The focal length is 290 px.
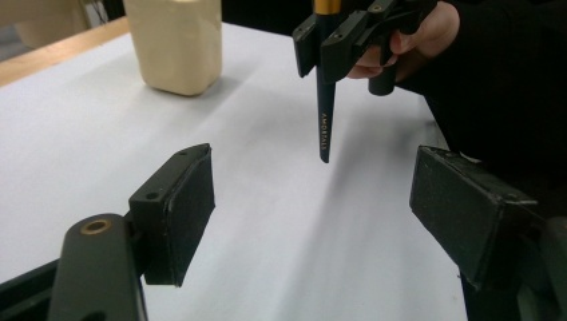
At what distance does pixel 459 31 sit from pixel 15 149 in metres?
0.40

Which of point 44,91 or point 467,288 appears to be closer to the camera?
point 467,288

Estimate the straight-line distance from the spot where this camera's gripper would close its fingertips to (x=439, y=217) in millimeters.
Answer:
47

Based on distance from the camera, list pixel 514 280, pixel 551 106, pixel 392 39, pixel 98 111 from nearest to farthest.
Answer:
pixel 514 280 < pixel 392 39 < pixel 551 106 < pixel 98 111

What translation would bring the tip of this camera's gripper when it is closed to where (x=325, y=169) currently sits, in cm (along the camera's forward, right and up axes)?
(17.5, 3.2, -0.6)

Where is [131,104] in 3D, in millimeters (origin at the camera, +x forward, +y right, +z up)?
(331, -174, 64)

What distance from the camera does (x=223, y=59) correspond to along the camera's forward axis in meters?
0.43

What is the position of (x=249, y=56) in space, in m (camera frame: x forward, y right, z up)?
(0.450, -0.053, 0.161)

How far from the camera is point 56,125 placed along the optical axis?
293 mm

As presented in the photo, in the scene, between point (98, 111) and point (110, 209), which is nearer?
point (110, 209)

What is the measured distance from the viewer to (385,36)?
18.5 centimetres

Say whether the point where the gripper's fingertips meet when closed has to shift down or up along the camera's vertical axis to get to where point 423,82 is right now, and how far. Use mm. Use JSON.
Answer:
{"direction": "up", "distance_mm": 75}

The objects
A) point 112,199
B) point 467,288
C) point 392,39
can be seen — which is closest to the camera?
point 392,39

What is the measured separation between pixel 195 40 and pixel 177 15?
30mm

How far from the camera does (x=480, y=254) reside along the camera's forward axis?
0.07 meters

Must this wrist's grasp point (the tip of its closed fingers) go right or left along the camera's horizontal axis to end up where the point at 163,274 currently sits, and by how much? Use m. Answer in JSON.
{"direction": "left", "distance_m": 0.039}

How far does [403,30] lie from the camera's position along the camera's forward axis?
177 mm

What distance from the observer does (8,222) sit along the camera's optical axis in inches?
8.30

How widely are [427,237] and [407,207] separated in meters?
0.03

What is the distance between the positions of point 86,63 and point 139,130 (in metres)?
0.17

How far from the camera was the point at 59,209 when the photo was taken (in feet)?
0.73

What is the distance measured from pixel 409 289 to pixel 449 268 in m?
0.04

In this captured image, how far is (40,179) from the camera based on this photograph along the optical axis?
241 millimetres

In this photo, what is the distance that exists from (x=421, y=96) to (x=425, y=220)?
14.46 inches

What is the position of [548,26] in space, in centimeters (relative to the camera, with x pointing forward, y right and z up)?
(24.0, 22.0, 11.2)

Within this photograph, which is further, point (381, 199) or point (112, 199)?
point (381, 199)

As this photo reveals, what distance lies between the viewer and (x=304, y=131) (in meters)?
0.33
